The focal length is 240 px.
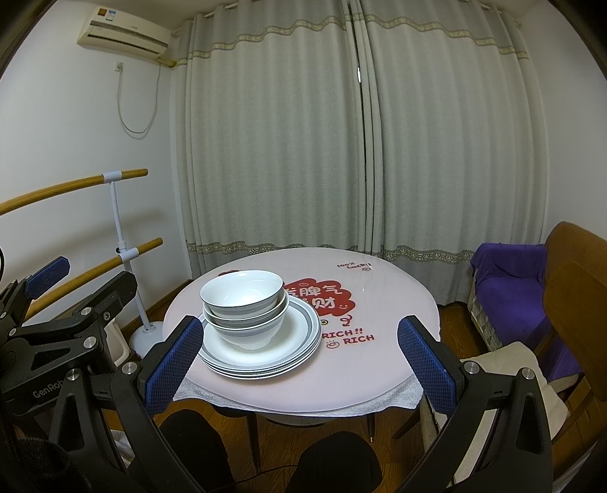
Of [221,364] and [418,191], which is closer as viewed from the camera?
[221,364]

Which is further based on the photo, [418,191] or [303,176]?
[303,176]

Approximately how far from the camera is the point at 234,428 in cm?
76.0

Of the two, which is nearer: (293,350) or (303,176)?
(293,350)

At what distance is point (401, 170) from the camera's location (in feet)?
4.10

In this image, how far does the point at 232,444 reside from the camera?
2.236ft

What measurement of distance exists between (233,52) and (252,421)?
2.05 metres

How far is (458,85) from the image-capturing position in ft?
3.13

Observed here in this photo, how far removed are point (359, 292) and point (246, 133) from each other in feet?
4.43

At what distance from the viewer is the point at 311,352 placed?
0.31 metres

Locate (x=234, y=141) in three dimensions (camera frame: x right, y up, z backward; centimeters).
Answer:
(-46.8, 72.6, -145.3)

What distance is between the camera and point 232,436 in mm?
720

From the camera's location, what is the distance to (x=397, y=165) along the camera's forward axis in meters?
1.25

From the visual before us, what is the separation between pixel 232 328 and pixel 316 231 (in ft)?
4.16

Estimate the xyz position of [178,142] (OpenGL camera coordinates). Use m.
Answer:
(-0.992, 0.831, -1.547)

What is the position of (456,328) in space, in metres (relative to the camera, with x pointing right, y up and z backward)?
(0.989, -0.526, -1.211)

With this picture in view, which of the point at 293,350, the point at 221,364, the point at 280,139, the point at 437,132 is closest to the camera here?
the point at 221,364

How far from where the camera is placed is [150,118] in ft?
4.41

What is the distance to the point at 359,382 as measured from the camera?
0.27 meters

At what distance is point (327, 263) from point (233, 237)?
1.20 metres

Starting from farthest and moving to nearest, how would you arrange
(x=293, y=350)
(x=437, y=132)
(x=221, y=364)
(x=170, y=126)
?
(x=170, y=126) → (x=437, y=132) → (x=293, y=350) → (x=221, y=364)

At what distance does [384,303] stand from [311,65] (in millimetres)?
1454

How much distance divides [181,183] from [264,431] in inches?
69.72
